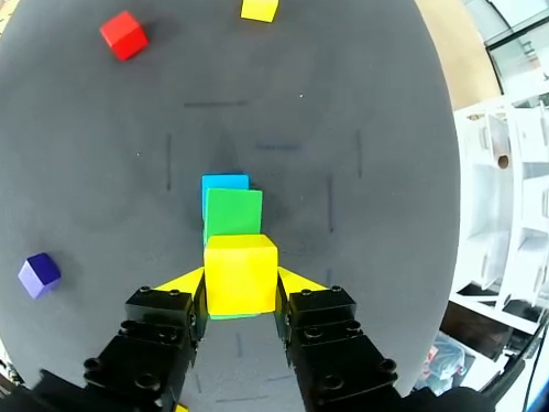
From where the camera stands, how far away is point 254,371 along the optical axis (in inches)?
7.36

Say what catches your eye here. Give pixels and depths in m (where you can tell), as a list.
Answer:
- yellow cube (240,274): 0.097 m
- green cube (232,212): 0.118 m
- blue cube (226,183)

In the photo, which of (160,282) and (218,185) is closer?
(218,185)

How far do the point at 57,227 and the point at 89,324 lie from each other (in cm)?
10.0

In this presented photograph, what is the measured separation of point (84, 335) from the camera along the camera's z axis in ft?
0.49

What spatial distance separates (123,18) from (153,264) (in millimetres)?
213

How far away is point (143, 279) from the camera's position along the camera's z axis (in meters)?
0.16

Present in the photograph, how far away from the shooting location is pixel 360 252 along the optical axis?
0.20 metres

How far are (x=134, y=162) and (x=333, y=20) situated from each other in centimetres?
23.9

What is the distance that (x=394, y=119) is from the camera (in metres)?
0.20

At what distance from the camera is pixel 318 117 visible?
0.18m

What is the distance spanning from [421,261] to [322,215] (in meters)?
0.14

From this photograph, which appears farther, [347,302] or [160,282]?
[160,282]

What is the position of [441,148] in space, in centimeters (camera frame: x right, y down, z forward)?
(19.7, -6.1, 21.3)

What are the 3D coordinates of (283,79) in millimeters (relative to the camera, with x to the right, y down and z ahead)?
(9, -105, 174)

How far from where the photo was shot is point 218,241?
103 millimetres

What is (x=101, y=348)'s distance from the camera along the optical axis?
15.4 centimetres

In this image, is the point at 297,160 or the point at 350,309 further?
the point at 297,160
